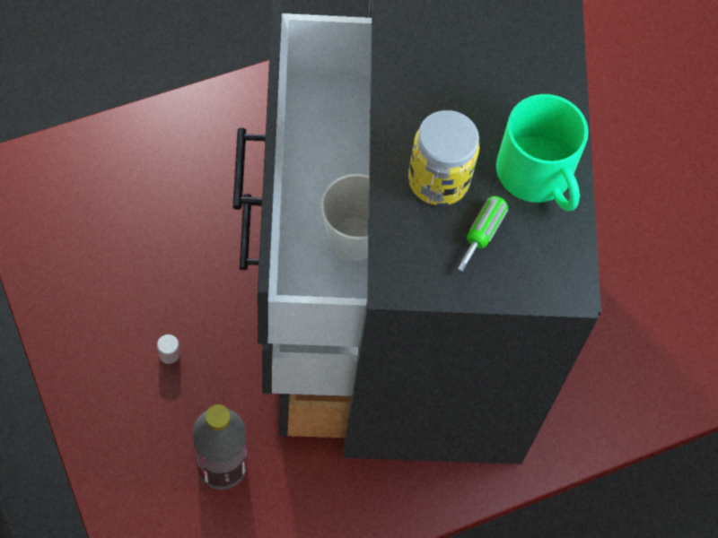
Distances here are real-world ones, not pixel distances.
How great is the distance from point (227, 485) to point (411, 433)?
265 mm

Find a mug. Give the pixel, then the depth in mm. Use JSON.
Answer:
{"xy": [543, 140], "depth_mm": 1647}

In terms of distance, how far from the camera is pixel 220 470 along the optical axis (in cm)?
190.5

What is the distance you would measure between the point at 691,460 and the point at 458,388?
1.207 m

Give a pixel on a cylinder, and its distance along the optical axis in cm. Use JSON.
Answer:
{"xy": [168, 349], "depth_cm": 202.7}

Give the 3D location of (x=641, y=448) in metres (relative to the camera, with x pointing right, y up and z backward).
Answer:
(0.397, -0.253, -2.045)

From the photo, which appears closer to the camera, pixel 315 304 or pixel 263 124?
pixel 315 304

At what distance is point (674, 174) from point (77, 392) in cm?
95.7

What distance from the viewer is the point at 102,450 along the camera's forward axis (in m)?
1.998

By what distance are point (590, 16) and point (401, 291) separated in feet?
3.164

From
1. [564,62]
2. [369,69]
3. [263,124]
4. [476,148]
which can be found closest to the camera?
[476,148]

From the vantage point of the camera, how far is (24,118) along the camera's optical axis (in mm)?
3061

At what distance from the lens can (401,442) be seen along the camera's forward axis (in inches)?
76.71

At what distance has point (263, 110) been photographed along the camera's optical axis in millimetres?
2245

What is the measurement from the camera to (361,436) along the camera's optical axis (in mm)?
1928

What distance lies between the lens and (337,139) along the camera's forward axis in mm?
1825

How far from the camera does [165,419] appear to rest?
2.022m

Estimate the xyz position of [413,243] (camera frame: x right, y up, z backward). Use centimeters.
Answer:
(5.9, 2.8, -158.6)

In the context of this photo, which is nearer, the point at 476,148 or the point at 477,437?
the point at 476,148
